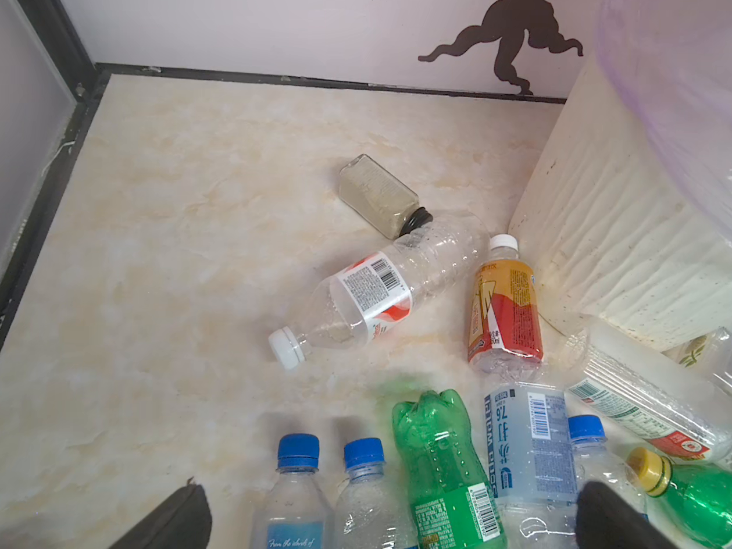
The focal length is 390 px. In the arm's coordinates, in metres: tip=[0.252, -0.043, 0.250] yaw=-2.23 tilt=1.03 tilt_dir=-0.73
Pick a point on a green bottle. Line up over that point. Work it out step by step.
Green bottle: pixel (461, 537)
Spot straight below the gripper: (354, 535)
Offset right in the picture ~ 0.068 m
Offset up in the picture ~ -0.002 m
Picture right, in the arm's axes = (cos(yaw), sin(yaw)) = (cos(-2.23), sin(-2.23)) = (-0.612, -0.790)
Picture up, in the arm's axes = (-sin(yaw), cos(yaw)) = (0.790, -0.612)
Move = offset right * picture right + offset up * picture up = 0.068 * (-0.612, -0.790) + (-0.002) * (0.790, -0.612) = (-0.043, -0.052) m
Target = tip + move = (0.252, -0.043) + (-0.043, -0.052) = (0.209, -0.095) m
Distance to move = sqrt((-0.043)**2 + (-0.052)**2) = 0.067 m
Lined up before the move (within 0.02 m)? 0.067 >= 0.02, so no
